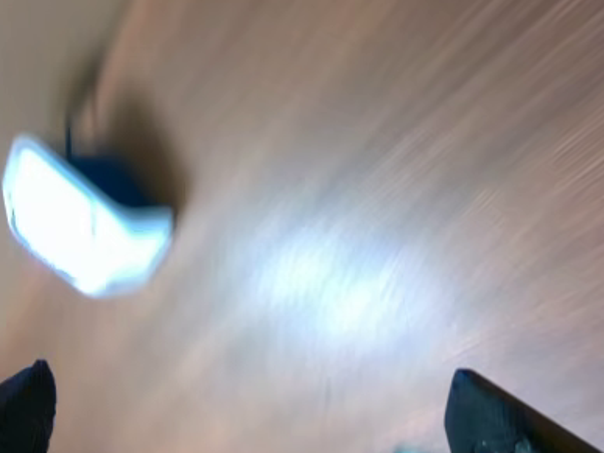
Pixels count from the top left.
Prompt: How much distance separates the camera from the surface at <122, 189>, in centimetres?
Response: 39.5 centimetres

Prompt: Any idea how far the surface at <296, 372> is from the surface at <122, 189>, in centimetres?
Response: 19.9 centimetres

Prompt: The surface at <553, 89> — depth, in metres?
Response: 0.246 metres

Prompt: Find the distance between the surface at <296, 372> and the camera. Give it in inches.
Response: 15.3 inches

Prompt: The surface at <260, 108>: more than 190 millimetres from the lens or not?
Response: yes

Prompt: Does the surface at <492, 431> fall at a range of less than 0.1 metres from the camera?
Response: yes

